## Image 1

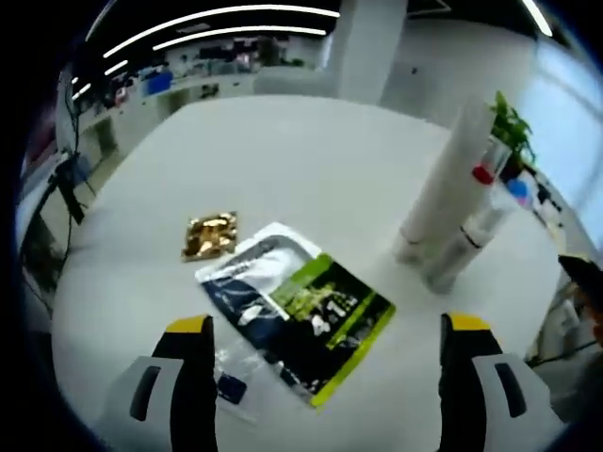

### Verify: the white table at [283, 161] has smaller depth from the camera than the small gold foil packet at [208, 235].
No

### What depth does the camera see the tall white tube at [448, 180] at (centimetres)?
13.8 centimetres

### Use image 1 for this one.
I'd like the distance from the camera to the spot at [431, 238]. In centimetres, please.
19.0 centimetres

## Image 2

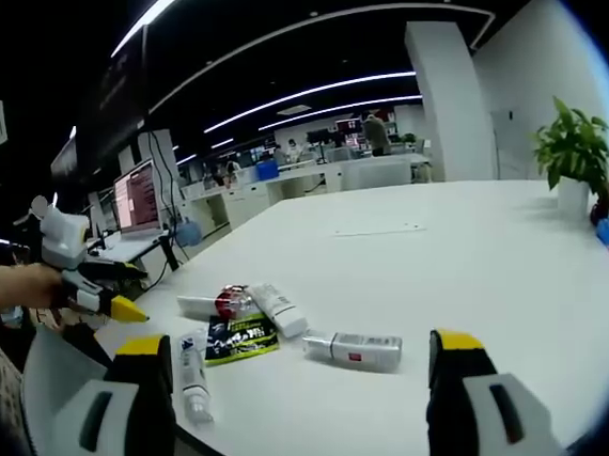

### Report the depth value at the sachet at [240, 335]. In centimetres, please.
31.4 centimetres

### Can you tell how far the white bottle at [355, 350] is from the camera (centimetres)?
22.4 centimetres

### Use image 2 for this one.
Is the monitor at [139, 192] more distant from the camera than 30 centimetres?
Yes

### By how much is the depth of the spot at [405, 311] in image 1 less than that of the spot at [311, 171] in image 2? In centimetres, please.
272.8 centimetres

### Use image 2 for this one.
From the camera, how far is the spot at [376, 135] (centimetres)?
366.0 centimetres

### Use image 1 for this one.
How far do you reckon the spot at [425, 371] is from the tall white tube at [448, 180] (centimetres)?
17.3 centimetres

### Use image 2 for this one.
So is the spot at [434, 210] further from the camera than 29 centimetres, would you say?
Yes

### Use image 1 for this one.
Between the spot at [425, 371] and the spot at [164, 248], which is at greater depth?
The spot at [164, 248]

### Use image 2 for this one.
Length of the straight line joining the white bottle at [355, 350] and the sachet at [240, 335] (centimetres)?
18.4 centimetres

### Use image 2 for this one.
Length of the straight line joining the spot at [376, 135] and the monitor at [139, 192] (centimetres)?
390.3 centimetres

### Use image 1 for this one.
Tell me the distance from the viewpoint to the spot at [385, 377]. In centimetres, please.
13.0 centimetres

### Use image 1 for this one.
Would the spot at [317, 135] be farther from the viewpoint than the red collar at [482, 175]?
Yes

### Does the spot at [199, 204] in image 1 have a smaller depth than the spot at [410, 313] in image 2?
Yes

